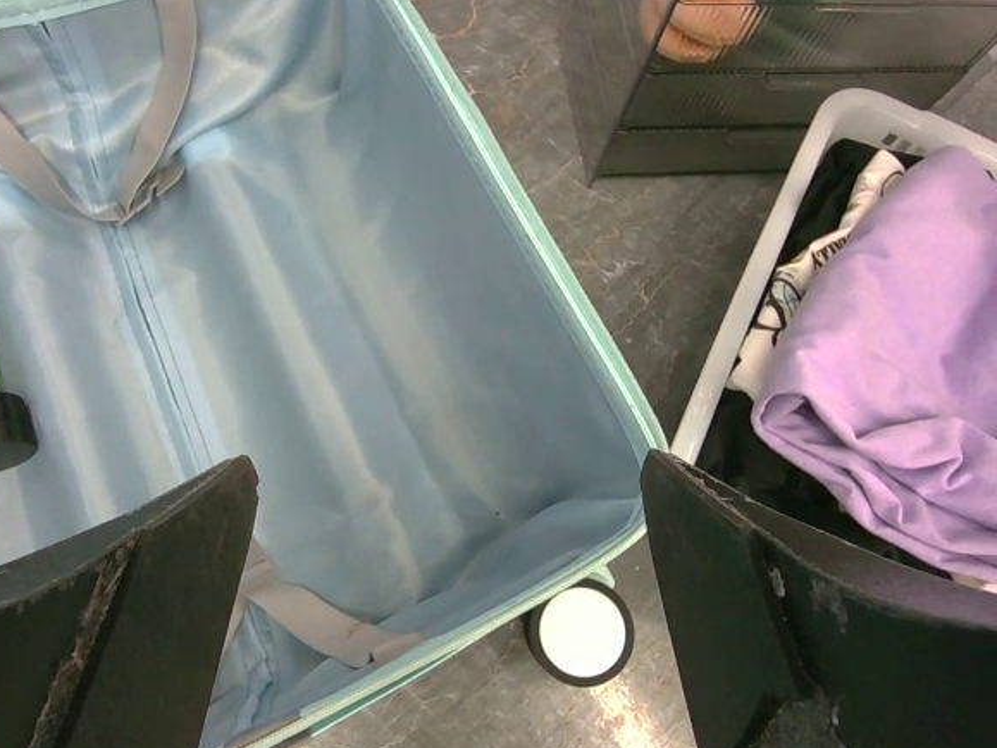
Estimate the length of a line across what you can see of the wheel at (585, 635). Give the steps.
Physical size ~ 5.5 cm
Edges: (538, 663), (629, 611)
Apparent size = sqrt((629 - 538)**2 + (663 - 611)**2) = 105 px
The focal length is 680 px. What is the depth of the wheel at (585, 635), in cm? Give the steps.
Distance from the camera = focal length * physical size / apparent size = 680 * 5.5 / 105 = 35.6 cm
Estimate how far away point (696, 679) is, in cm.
11.7
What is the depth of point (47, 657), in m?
0.074
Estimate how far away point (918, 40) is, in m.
0.426
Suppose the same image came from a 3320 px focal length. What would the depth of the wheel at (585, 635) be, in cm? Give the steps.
Distance from the camera = focal length * physical size / apparent size = 3320 * 5.5 / 105 = 173.9 cm
